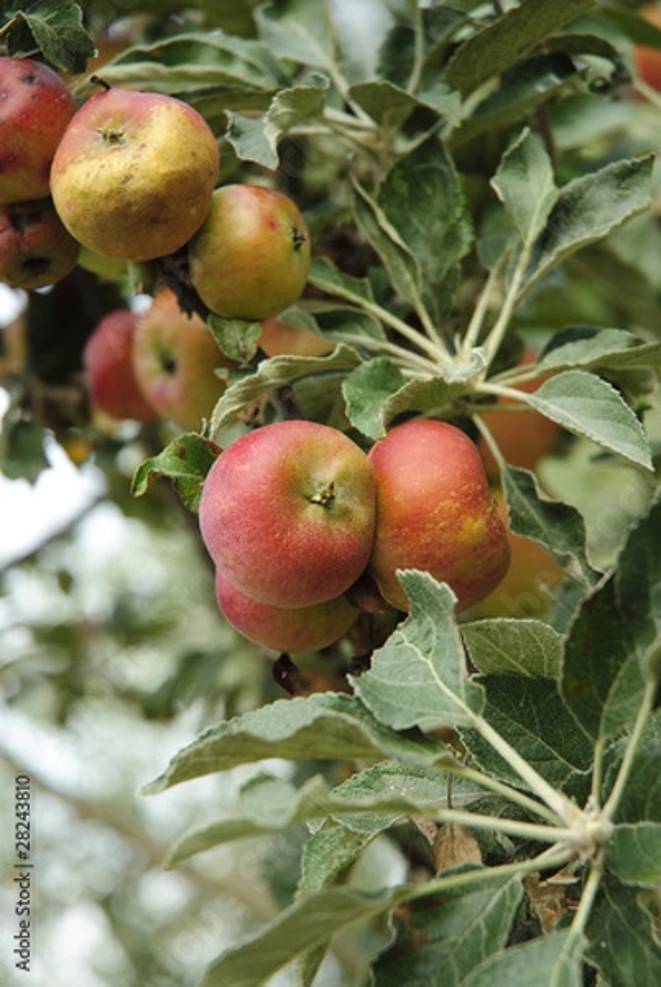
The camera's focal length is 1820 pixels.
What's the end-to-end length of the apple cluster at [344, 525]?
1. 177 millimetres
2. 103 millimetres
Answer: 2. 103 millimetres
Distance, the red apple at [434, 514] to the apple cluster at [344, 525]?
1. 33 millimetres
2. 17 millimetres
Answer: 1. 33 millimetres
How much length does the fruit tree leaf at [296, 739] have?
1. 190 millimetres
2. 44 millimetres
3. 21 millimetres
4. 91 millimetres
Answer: 4. 91 millimetres
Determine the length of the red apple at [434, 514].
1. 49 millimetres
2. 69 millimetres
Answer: 2. 69 millimetres
